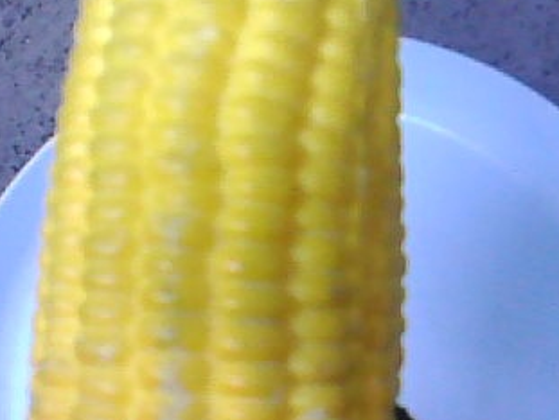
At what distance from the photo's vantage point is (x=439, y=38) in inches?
9.91

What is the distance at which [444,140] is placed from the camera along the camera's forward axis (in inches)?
9.13

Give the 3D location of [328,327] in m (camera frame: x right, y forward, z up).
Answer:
(0.005, 0.089, -0.012)

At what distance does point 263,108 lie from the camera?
90mm

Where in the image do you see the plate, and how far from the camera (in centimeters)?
(543, 331), 21.7 centimeters

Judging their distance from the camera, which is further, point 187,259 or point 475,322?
point 475,322

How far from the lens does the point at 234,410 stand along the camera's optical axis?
84 millimetres

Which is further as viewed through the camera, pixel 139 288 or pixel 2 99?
pixel 2 99

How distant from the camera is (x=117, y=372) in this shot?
0.09 m

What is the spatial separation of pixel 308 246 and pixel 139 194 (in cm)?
1.8

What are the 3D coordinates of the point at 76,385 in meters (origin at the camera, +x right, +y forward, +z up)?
(-0.020, 0.087, -0.018)

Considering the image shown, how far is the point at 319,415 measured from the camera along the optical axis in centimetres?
8.7

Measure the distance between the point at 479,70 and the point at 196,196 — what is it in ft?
0.50

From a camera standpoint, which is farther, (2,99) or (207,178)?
(2,99)

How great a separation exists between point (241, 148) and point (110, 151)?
1.4 centimetres

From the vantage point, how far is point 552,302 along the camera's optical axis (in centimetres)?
21.8

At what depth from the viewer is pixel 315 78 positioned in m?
0.09

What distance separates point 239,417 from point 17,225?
170mm
